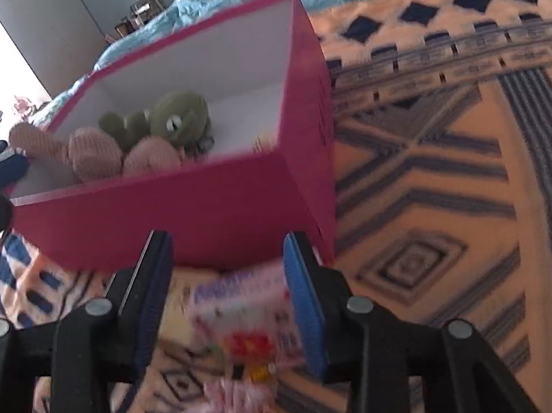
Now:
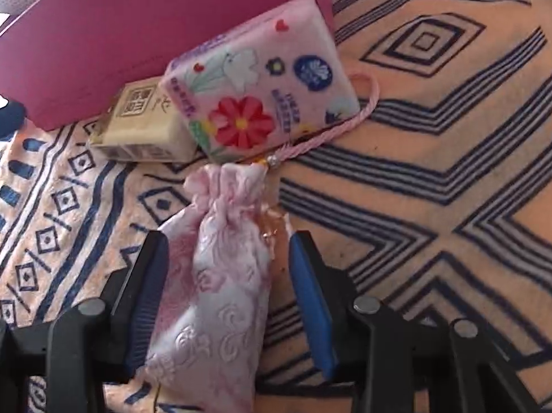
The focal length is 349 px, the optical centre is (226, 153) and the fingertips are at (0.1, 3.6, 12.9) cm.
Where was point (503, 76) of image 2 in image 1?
[471, 302]
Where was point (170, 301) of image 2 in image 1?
out of view
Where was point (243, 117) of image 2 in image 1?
[251, 343]
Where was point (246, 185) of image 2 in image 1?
[253, 403]
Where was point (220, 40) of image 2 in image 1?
[237, 289]
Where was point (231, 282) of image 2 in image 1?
out of view
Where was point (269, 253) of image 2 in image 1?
out of view
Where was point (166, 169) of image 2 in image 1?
[184, 353]
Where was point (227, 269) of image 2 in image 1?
out of view
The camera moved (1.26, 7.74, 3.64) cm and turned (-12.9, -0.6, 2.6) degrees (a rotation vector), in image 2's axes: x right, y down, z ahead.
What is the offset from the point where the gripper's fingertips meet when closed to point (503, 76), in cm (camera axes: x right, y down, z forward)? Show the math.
Same point in image 1: (471, 302)
Lens distortion: too large to triangulate
Depth by eye ~ 11.8 cm
Right of the camera ~ 12.5 cm
Down from the camera ~ -3.5 cm
Offset = (right, down, depth) - fingertips = (12.5, -3.5, 11.8) - (0.1, 3.6, 12.9) = (12.4, -7.1, -1.1) cm
Between the fingers? no
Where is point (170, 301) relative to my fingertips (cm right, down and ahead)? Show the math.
Same point in image 1: out of view, so can't triangulate
Depth by eye ~ 11.5 cm
Right of the camera ~ -2.0 cm
Down from the camera ~ 5.3 cm
Offset = (right, down, depth) - fingertips = (-2.0, 5.3, 11.5) - (0.1, 3.6, 12.9) = (-2.1, 1.7, -1.4) cm
Between the fingers? maybe
